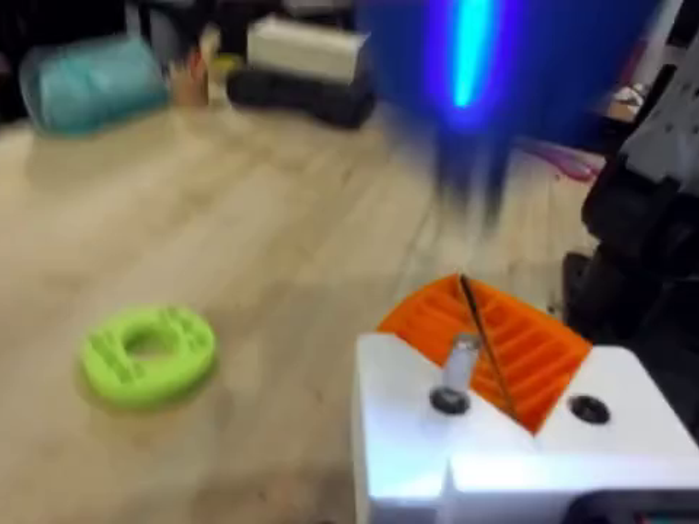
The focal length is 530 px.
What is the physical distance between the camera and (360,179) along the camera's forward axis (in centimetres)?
69.3

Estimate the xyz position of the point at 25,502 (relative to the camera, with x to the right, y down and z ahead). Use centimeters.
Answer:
(-17.1, 12.7, 27.2)

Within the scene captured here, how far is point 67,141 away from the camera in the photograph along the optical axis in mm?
656

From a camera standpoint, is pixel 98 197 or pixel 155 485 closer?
pixel 155 485

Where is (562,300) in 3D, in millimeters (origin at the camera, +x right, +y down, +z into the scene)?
(209, 38, 528)

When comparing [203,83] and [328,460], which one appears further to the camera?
[203,83]

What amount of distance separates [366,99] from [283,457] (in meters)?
0.677

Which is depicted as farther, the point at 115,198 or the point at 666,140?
the point at 115,198

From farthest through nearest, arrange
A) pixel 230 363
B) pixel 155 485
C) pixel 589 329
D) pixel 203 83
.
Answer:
pixel 203 83
pixel 589 329
pixel 230 363
pixel 155 485

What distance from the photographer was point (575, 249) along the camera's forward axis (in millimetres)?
621

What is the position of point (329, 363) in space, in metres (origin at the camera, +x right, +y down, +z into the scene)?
(-0.015, 0.076, 0.399)

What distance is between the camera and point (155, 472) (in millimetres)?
299

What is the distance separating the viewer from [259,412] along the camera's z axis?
1.144 ft

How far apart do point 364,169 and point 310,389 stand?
0.413m

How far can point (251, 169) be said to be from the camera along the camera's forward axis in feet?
2.195

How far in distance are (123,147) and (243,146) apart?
0.511ft

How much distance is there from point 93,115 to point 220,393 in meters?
0.499

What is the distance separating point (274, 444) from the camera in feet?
1.081

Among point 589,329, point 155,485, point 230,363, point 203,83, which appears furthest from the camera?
point 203,83

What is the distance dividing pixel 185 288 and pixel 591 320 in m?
0.362

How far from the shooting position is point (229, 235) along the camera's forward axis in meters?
0.532

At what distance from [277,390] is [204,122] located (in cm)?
53.3

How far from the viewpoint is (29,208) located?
51.5 cm
